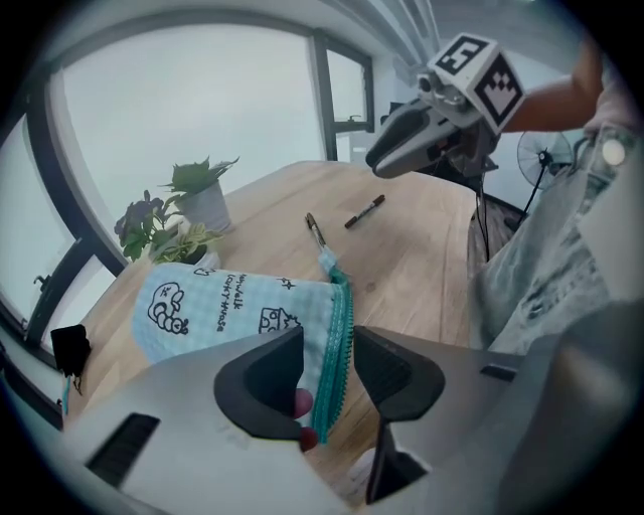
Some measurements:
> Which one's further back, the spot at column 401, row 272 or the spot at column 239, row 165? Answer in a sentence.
The spot at column 239, row 165 is further.
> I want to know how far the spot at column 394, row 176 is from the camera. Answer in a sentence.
It's 16.0 cm away.
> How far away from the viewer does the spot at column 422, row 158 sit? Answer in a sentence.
That's 12.7 cm.
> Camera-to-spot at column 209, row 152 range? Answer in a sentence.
I'd estimate 60.7 cm.
